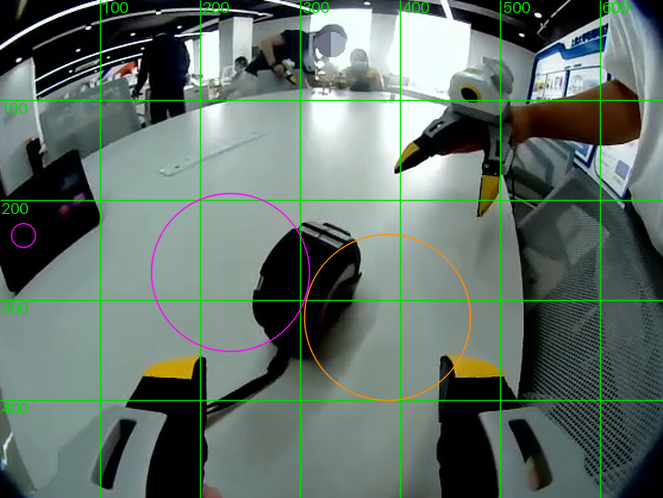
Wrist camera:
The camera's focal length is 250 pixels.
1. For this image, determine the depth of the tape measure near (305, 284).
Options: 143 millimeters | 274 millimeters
143 millimeters
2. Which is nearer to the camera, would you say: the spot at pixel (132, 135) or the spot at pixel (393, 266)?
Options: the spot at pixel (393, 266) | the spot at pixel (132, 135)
the spot at pixel (393, 266)
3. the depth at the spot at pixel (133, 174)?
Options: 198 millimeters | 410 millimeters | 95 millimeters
410 millimeters
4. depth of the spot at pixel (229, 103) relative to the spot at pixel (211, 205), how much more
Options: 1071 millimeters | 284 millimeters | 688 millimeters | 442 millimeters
688 millimeters
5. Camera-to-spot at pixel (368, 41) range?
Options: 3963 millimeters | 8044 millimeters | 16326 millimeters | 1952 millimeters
3963 millimeters
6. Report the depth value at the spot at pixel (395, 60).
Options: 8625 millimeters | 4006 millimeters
4006 millimeters
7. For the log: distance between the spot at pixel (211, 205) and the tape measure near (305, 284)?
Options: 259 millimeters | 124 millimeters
259 millimeters
